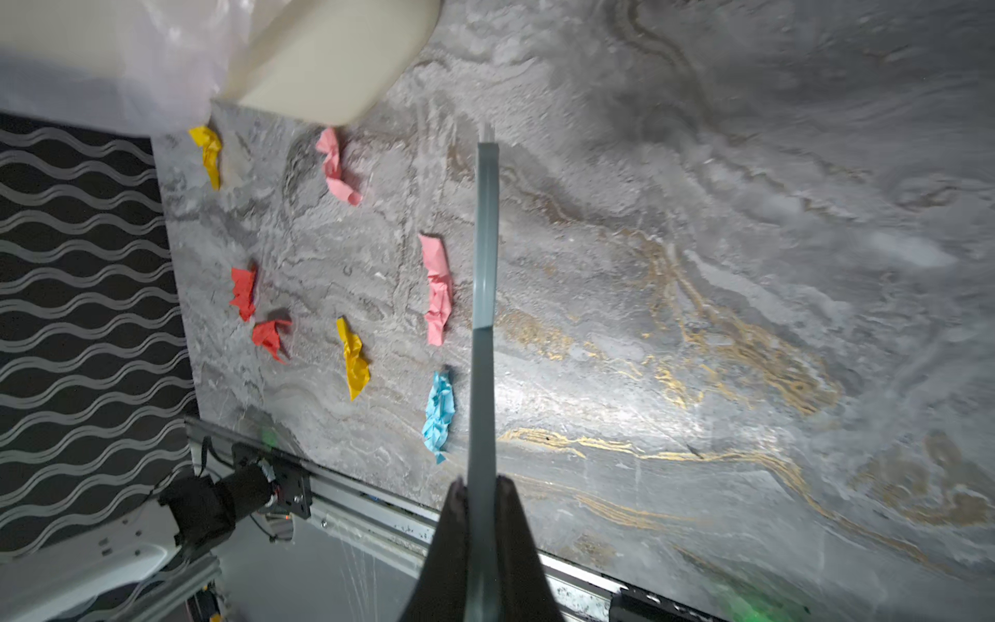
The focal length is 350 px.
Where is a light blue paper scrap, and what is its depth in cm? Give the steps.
Pixel: (440, 409)
Endpoints: (431, 451), (448, 372)
Size in the image = sqrt((448 - 431)^2 + (451 - 372)^2) = 81 px
Actual size: about 8.2 cm
Distance from the camera = focal length * actual size / size in the image = 350 * 8.2 / 81 = 35.4 cm
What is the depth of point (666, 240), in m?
0.234
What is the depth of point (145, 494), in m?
0.648
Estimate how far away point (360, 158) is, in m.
0.364
